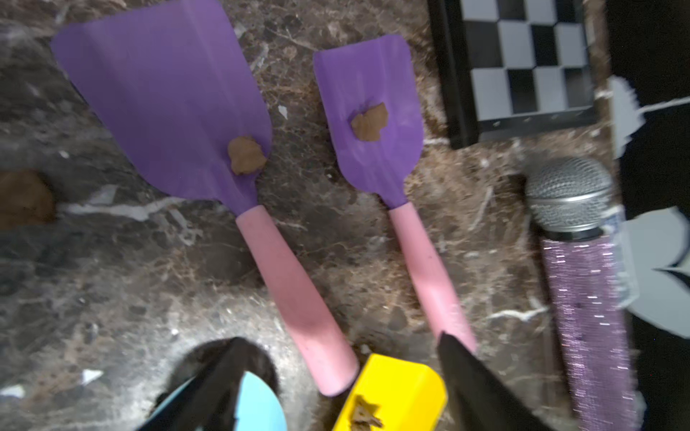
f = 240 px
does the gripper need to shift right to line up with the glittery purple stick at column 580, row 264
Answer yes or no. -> Yes.
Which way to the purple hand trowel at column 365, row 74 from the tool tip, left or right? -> Right.
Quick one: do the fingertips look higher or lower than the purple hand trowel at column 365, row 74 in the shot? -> Lower.
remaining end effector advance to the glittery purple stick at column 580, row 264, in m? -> Around 0.089 m.
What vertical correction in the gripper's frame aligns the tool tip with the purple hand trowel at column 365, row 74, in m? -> 0.090 m up.
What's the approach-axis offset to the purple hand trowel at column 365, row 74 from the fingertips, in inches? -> Around 4.5 in.
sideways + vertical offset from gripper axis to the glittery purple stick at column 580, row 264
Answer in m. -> 0.191 m to the right, 0.034 m down.
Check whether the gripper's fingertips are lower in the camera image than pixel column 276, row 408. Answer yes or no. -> No.
